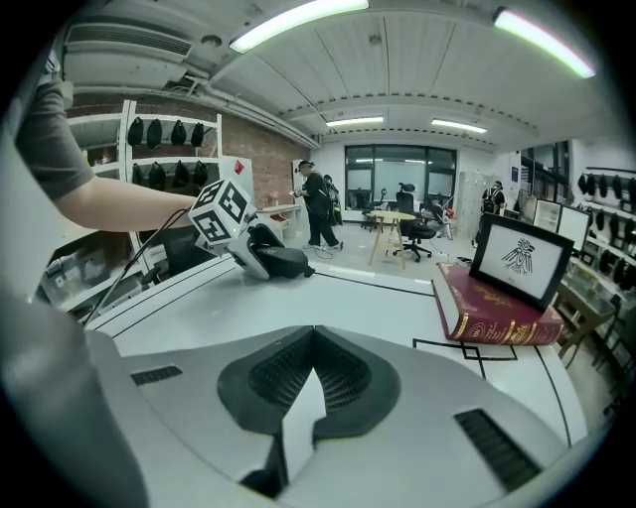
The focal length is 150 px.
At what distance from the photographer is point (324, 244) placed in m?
2.842

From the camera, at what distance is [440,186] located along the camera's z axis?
3671 millimetres

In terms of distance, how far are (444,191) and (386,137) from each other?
2.464 m

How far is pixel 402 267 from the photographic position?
199.6cm

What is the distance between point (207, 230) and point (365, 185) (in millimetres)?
4967

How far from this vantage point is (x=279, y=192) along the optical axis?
3476mm

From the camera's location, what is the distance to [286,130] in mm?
2880

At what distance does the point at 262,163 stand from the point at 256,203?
914mm

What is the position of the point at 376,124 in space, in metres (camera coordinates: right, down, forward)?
(1.580, -3.474, 3.211)

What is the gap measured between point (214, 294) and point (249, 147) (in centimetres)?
323.0

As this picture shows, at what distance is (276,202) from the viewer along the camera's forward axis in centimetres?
327.1

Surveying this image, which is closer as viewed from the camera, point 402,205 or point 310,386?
point 310,386

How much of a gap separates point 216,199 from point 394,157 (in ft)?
17.120

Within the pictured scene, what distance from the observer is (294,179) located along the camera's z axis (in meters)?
3.872

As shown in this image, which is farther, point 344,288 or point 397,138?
point 397,138

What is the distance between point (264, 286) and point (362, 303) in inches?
7.44

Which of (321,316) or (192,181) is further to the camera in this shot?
(192,181)

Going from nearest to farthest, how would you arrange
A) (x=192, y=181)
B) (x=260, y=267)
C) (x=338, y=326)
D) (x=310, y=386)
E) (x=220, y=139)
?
(x=310, y=386) < (x=338, y=326) < (x=260, y=267) < (x=192, y=181) < (x=220, y=139)

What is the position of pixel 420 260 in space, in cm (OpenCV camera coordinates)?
(166.3, 14.1, 215.3)

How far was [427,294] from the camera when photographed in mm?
239

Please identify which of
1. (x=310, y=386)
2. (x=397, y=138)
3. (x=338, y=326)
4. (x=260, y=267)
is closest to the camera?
(x=310, y=386)

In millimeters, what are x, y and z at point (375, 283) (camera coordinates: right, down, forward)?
(115, 64, 290)

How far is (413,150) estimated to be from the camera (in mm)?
3565
